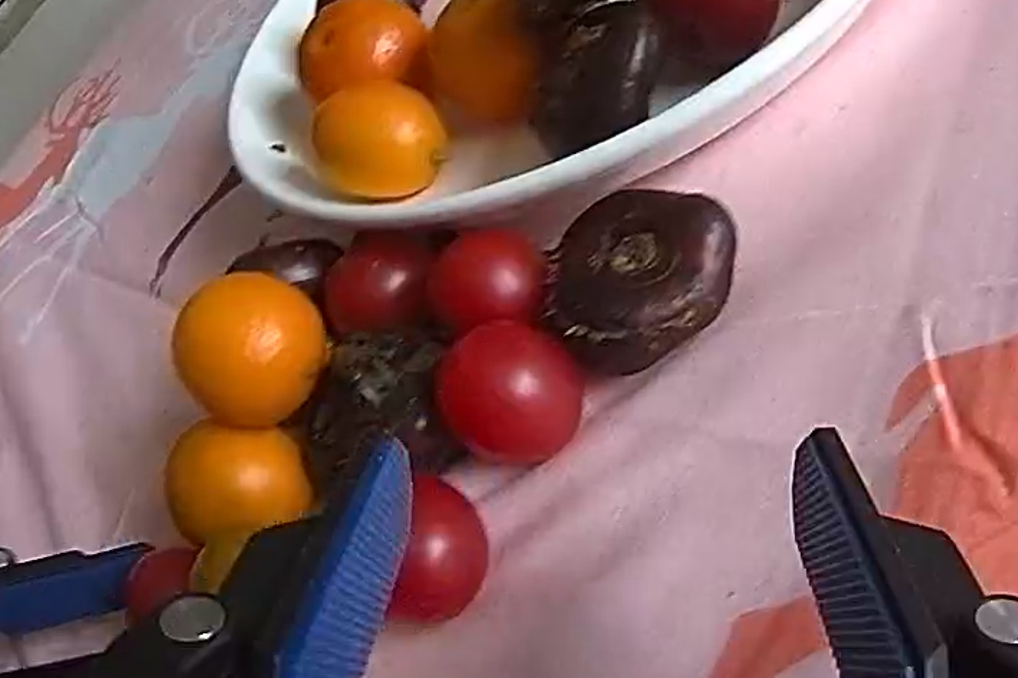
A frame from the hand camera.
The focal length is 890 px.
Would the dark brown fruit @ 642,267 make it through a 2 cm-wide passage? Format: JSON Answer: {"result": false}
Can you tell how far the dark brown fruit @ 642,267 is from the camera? Use centimetres. Format: JSON Answer: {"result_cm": 18.9}
For the red tomato @ 507,385, is its width over 6 cm? Format: JSON Answer: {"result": false}
How far is the red tomato @ 507,385 located from the dark brown fruit @ 642,267? Use centimetres. Format: JSON Answer: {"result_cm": 3.8}
